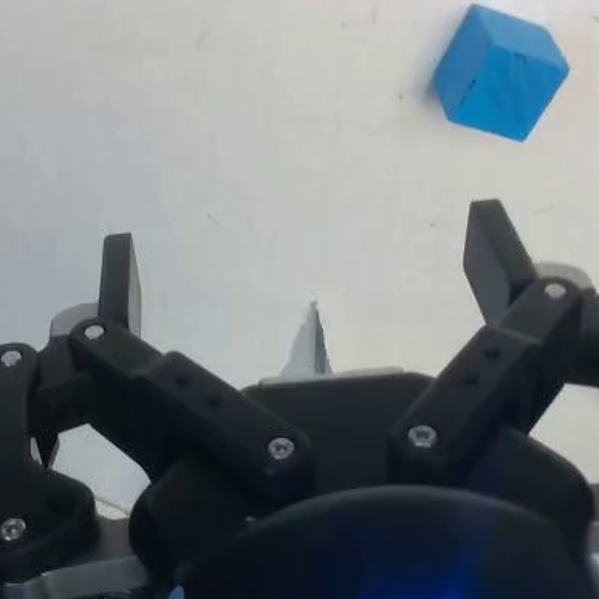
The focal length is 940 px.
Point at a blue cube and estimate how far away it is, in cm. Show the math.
Position in the image: (499, 73)
Edges: (472, 129), (527, 20)
Size in the image = √((527 - 472)² + (129 - 20)²) = 122 px
Physical size ≈ 6.9 cm
Distance from the camera = focal length · physical size / size in the image = 940 · 6.9 / 122 = 53.2 cm
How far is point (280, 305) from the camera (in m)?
0.70
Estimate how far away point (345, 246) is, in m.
0.67
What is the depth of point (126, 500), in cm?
87.9
